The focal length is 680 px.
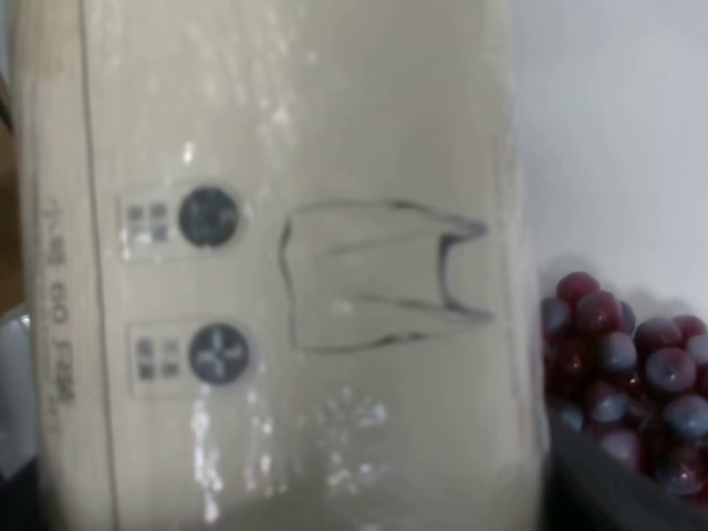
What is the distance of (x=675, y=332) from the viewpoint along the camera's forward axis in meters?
0.29

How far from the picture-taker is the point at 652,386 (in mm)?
279

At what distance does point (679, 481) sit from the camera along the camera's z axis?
27.0 cm

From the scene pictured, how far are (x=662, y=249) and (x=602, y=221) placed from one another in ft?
0.10

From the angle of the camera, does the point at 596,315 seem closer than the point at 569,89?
Yes

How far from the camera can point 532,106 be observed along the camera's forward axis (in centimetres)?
35.4

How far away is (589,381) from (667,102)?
0.15 m

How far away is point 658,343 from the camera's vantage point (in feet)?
0.94

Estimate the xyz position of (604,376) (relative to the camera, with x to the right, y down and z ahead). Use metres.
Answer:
(0.102, 0.041, 0.286)

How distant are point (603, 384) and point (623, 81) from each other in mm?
163

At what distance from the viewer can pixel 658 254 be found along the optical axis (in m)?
0.33

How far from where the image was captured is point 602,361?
11.24 inches

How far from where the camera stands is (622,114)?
34.7cm

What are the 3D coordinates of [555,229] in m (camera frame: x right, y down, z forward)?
(0.097, -0.025, 0.339)

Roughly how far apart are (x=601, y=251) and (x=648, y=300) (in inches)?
1.24

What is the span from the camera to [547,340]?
0.30 metres

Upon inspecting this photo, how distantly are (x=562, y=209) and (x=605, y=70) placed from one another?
0.08 metres

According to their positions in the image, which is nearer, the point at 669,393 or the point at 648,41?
the point at 669,393

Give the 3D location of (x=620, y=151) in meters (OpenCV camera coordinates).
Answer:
(0.130, -0.064, 0.343)

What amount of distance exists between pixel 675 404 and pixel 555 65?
184 millimetres

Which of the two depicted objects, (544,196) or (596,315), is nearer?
(596,315)
